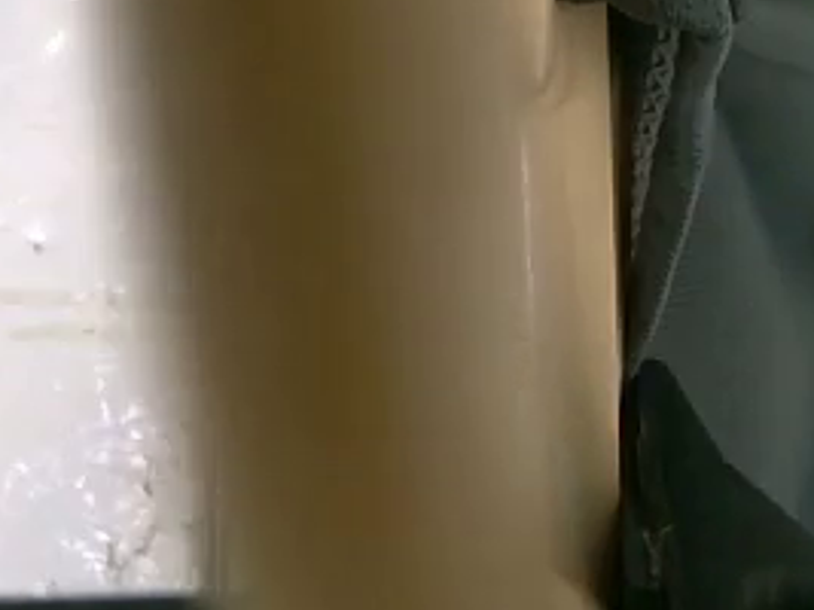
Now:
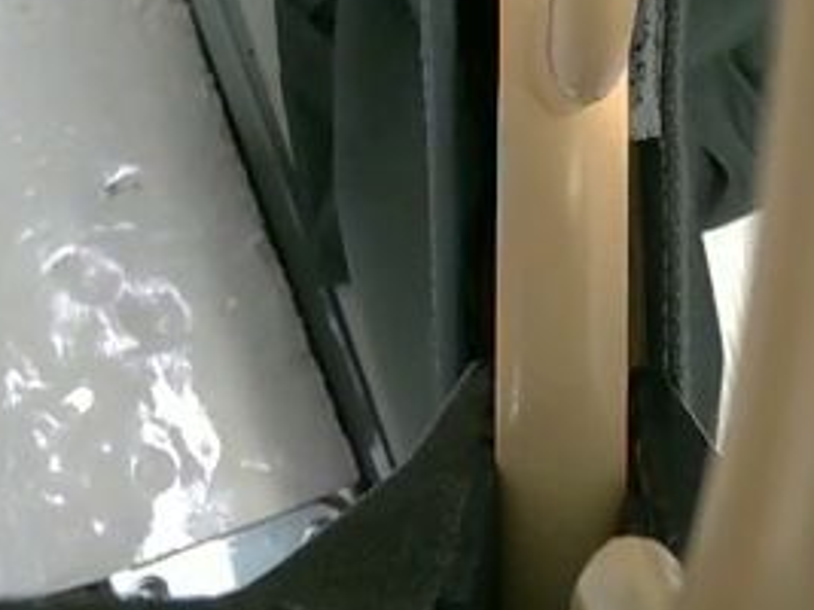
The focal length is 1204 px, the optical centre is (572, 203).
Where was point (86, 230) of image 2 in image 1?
out of view
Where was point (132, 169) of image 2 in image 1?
out of view
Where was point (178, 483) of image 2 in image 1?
out of view
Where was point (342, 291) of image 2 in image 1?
out of view
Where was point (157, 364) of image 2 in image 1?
out of view
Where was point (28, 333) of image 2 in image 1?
out of view
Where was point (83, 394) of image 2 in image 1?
out of view
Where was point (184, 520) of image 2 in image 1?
out of view
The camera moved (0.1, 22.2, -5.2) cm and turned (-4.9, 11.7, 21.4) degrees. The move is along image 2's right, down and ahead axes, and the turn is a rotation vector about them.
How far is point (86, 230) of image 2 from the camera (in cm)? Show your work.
Match in image 1: out of view, so can't triangulate
Depth by eye ≈ 39.6 cm
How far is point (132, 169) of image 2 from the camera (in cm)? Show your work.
Match in image 1: out of view, so can't triangulate
Depth by eye ≈ 39.7 cm
